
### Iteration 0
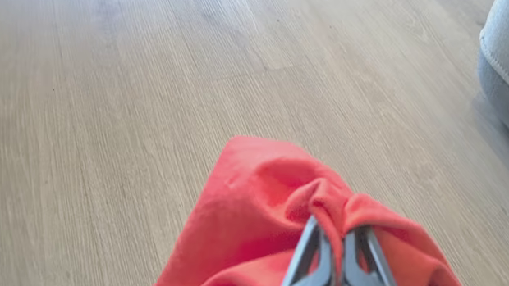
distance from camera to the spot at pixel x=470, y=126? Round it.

The depth of the spot at pixel x=470, y=126 is 60cm.

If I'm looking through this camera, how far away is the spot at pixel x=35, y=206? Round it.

In this image, the depth of the spot at pixel x=35, y=206 is roughly 53cm.

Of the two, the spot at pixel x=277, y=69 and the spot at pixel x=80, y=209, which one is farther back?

Of the spot at pixel x=277, y=69 and the spot at pixel x=80, y=209, the one with the larger depth is the spot at pixel x=277, y=69.


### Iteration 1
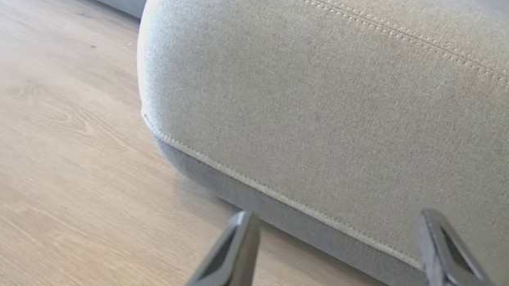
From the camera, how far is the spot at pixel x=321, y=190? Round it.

The spot at pixel x=321, y=190 sits 44cm from the camera.


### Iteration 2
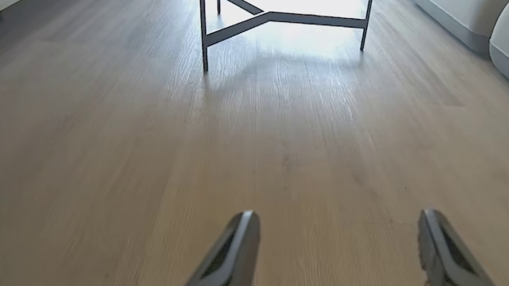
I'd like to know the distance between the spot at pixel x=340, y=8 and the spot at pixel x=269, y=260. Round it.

The distance separating the spot at pixel x=340, y=8 and the spot at pixel x=269, y=260 is roughly 179cm.

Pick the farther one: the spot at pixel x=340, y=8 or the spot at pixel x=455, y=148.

Of the spot at pixel x=340, y=8 and the spot at pixel x=455, y=148, the one with the larger depth is the spot at pixel x=340, y=8.

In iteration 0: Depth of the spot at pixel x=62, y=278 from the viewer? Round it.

The distance from the camera to the spot at pixel x=62, y=278 is 47cm.

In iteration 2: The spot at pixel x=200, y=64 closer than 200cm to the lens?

Yes.

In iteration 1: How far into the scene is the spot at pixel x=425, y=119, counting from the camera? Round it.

Measured from the camera, the spot at pixel x=425, y=119 is 35cm away.

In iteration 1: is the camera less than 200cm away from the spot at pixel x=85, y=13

Yes.

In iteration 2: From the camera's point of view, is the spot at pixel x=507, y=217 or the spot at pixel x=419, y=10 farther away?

Seen from the camera, of the spot at pixel x=419, y=10 and the spot at pixel x=507, y=217 the further one is the spot at pixel x=419, y=10.

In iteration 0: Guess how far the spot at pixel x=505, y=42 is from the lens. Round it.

The distance between the lens and the spot at pixel x=505, y=42 is 49cm.

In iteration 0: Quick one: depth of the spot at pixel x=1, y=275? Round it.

The spot at pixel x=1, y=275 appears at a camera distance of 48cm.

